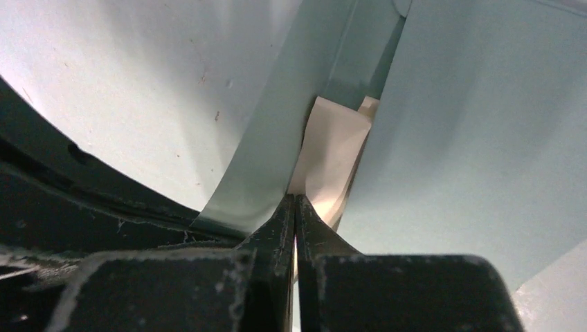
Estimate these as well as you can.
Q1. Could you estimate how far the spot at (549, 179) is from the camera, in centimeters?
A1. ~10.3 centimeters

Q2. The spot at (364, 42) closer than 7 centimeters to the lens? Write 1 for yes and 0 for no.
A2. 0

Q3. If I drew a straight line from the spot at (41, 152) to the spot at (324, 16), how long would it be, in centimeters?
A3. ~9.2 centimeters

